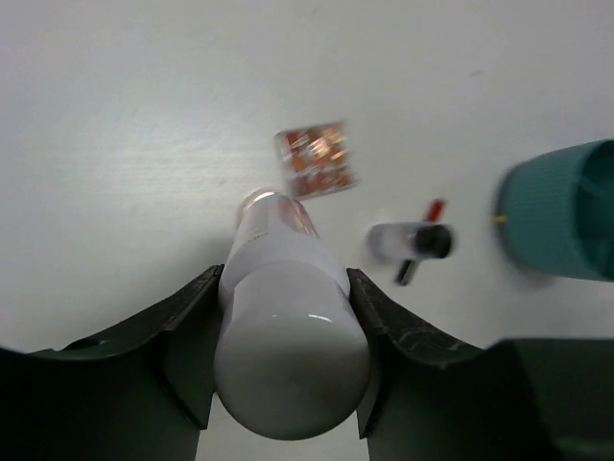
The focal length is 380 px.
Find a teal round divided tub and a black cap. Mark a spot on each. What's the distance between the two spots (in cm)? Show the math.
Teal round divided tub: at (554, 210), depth ≈ 37.8 cm
Black cap: at (434, 239), depth ≈ 31.4 cm
Offset across the image ≈ 14.9 cm
Depth offset = 37.8 - 31.4 = 6.4 cm
Total distance = sqrt(offset across the image^2 + depth offset^2) = sqrt(14.9^2 + 6.4^2) = 16.2 cm
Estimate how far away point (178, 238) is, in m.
0.330
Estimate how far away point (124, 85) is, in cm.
31.5
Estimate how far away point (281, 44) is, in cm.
36.7
